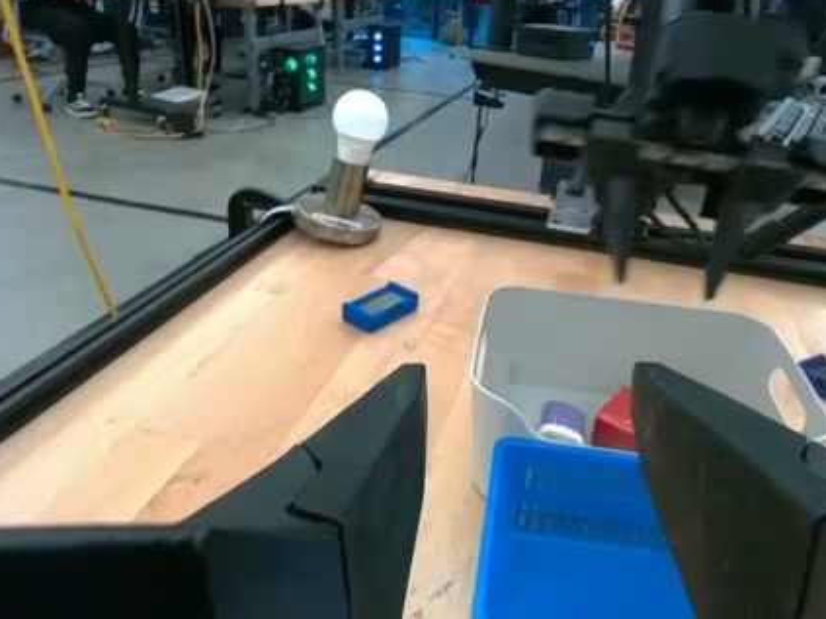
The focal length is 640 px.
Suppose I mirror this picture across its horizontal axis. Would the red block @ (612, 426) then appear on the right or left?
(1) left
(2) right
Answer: 2
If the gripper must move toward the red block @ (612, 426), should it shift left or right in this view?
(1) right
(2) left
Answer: 1
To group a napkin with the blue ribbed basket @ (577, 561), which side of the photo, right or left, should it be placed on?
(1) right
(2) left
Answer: 1
